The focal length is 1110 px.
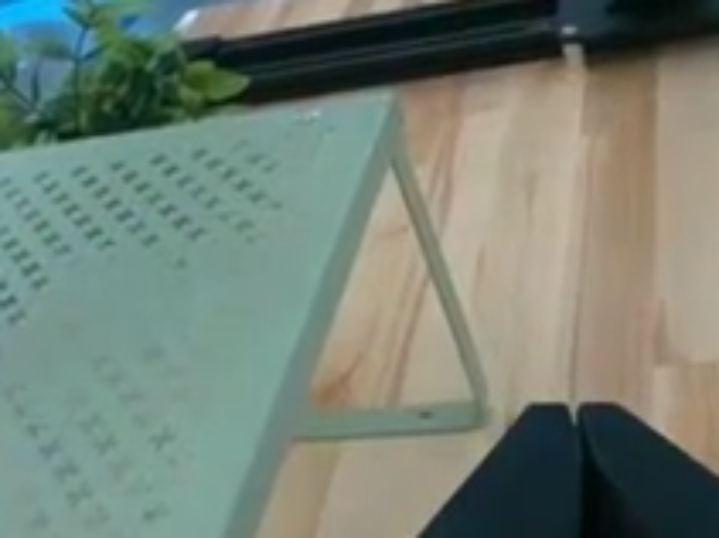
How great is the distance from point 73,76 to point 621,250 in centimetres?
28.4

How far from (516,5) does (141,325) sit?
1.657ft

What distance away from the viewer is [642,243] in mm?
540

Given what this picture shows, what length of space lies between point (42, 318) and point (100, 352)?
0.114 ft

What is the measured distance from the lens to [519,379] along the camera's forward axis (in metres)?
0.49

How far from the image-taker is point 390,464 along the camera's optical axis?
18.62 inches

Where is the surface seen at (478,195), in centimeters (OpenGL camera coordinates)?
(6.9, 4.1, -61.9)

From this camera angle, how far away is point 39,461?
28.8 centimetres

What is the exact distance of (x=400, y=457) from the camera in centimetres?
47.3

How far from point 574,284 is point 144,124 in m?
0.22

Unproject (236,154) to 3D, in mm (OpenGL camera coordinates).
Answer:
(-41, 40, -391)

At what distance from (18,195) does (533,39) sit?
0.40m

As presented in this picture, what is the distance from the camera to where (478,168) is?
64.0 cm

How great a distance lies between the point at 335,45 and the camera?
0.81 m

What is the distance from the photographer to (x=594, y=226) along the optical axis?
0.56m

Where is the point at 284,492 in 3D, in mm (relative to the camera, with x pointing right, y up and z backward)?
(-31, -96, -480)

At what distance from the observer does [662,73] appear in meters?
0.66

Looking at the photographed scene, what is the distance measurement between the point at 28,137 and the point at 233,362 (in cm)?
29.2
